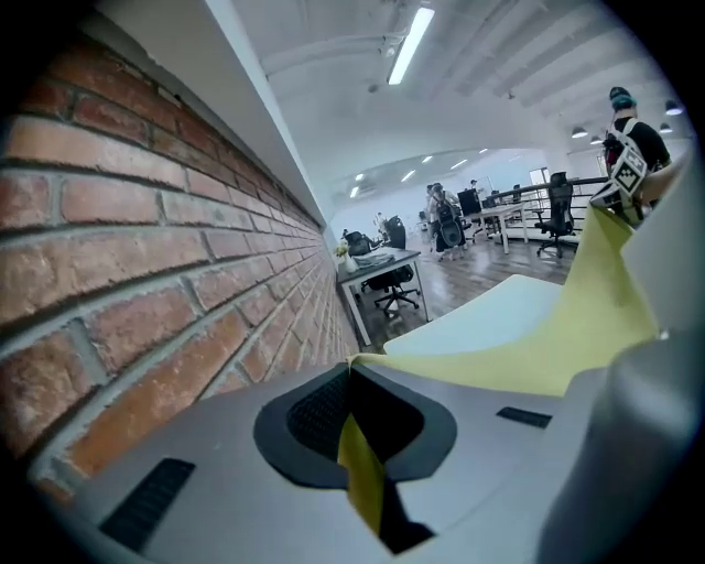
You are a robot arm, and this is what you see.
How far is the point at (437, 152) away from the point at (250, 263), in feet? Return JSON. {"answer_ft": 12.8}
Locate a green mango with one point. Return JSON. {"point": null}
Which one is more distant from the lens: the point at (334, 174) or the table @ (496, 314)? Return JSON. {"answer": "point at (334, 174)"}
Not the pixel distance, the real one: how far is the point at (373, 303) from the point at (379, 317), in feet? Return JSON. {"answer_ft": 1.6}
